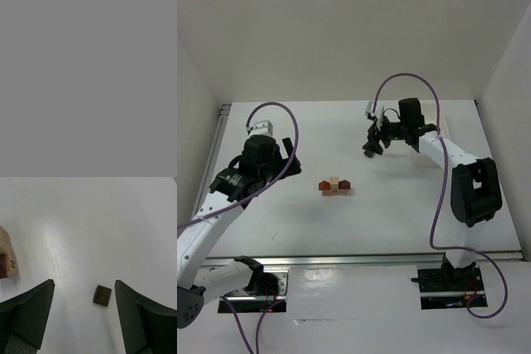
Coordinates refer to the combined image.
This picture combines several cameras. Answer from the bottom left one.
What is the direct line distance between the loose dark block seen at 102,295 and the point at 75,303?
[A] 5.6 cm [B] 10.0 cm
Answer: A
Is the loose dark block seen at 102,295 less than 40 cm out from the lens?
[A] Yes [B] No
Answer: A
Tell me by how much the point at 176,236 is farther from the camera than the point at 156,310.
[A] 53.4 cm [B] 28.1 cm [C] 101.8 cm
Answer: B
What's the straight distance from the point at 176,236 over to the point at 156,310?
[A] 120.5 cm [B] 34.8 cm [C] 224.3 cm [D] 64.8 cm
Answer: B
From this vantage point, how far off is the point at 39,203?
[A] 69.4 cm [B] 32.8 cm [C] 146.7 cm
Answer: B
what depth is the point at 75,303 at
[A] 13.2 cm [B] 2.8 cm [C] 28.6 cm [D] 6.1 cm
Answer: C
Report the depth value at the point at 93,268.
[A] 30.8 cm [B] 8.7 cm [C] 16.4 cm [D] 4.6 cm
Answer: A
